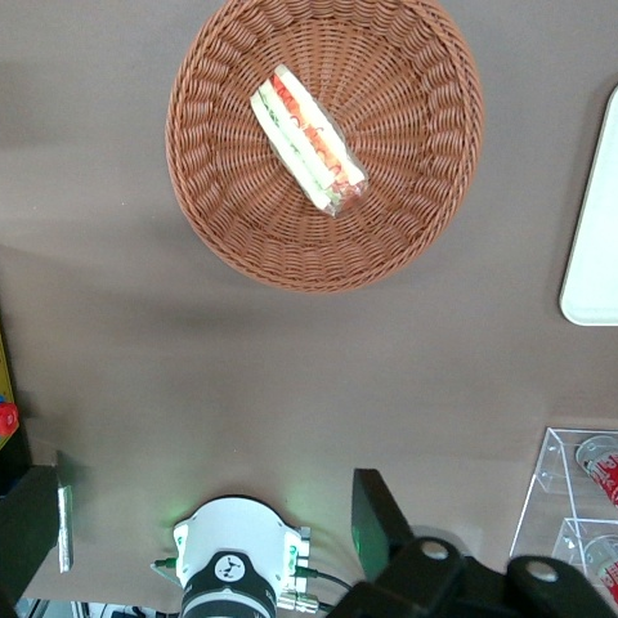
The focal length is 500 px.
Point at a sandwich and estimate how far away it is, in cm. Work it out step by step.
Location: (308, 139)
Edges: (281, 158), (331, 123)
Size in the image = √((331 − 281)² + (158 − 123)²) = 61 px
Actual size ≈ 5.1 cm
Distance = focal length × actual size ÷ size in the image = 500 × 5.1 ÷ 61 = 41.8 cm
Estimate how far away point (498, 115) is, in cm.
49.2
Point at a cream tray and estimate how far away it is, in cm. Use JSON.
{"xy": [617, 219], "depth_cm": 52.1}
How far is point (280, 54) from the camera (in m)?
0.476
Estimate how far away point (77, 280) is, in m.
0.601
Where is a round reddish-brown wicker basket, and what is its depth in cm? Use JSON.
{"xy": [218, 219], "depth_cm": 52.0}
